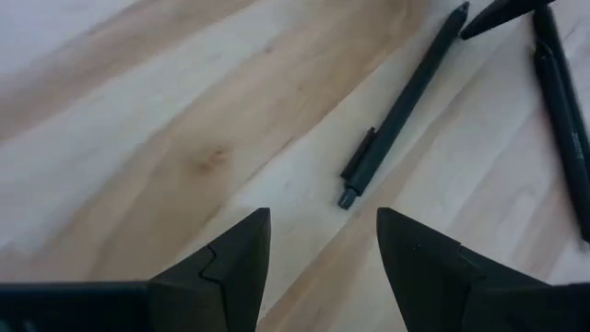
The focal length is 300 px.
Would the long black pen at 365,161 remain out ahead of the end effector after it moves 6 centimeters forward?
no
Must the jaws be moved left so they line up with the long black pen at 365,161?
no
